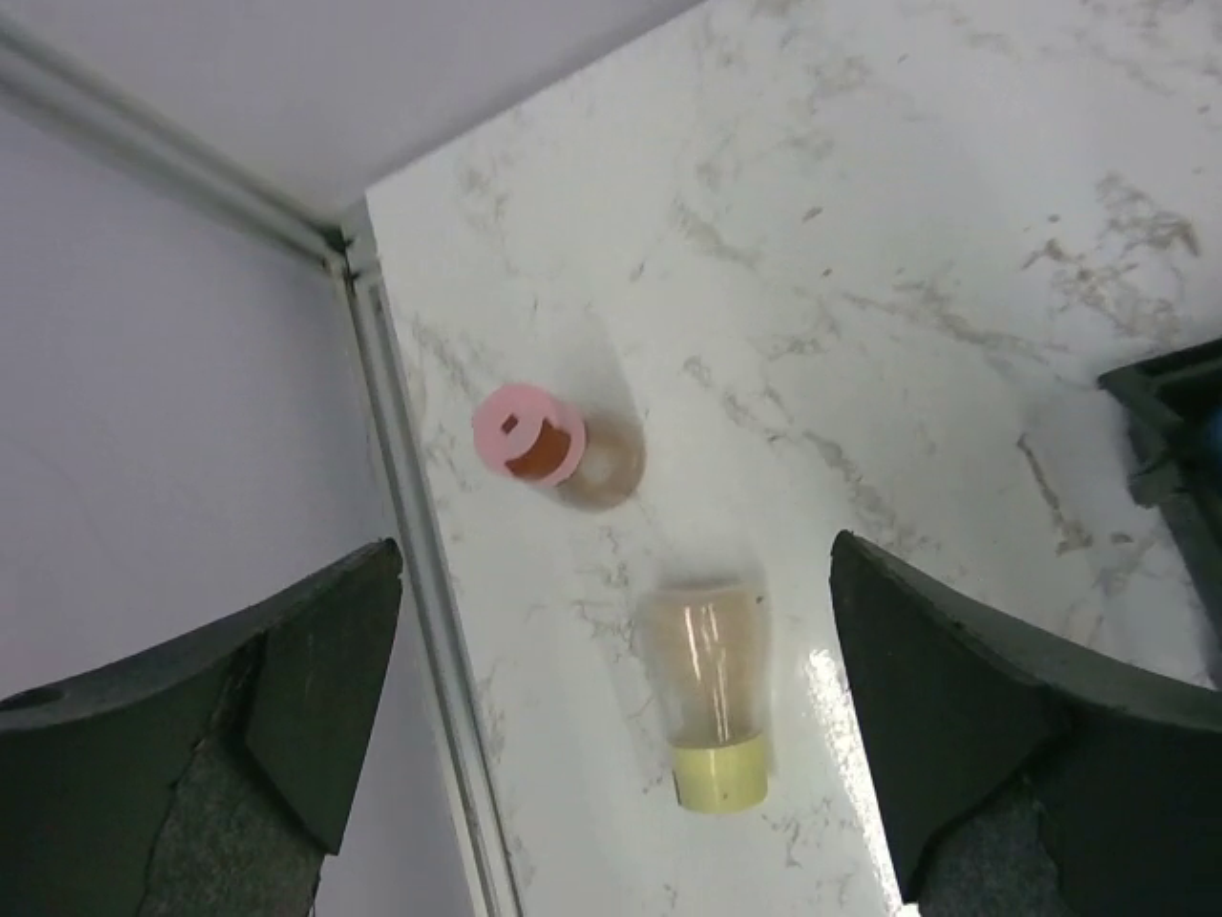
**Question:** Does the pink-lidded shaker @ (554,444) fit in 3 centimetres of space side to side?
**Answer:** No.

**Question:** Camera-to-yellow-capped bottle @ (707,698) range?
**Answer:** About 37.4 centimetres.

**Question:** Say how far the pink-lidded shaker @ (554,444) is from the yellow-capped bottle @ (707,698).
**Answer:** About 14.8 centimetres.

